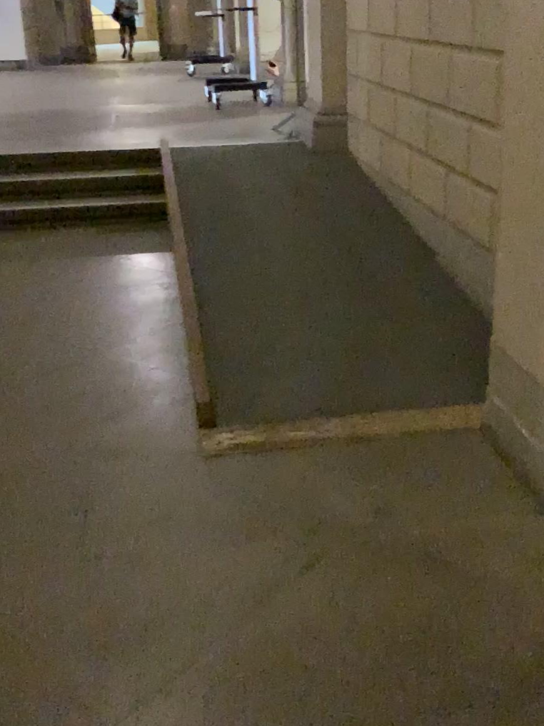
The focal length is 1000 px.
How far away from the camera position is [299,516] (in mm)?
2893

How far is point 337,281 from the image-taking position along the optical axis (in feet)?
15.3

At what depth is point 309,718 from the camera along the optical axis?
2087mm

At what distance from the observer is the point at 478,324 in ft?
13.9

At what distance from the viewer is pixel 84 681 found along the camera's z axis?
2238 millimetres

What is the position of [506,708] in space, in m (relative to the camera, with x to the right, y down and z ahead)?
(0.49, 0.72, 2.08)

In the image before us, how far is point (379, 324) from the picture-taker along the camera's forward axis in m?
4.23

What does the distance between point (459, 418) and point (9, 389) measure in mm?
1739

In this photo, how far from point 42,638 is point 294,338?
1.98 meters

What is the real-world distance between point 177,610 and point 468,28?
2.91m

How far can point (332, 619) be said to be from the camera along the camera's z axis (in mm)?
2407

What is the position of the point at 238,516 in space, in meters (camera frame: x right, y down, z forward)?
(-0.10, 0.44, 2.91)

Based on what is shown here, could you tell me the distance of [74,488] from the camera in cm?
312

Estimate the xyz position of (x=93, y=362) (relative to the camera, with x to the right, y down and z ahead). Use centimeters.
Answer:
(-74, -1, 417)

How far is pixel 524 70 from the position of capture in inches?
108
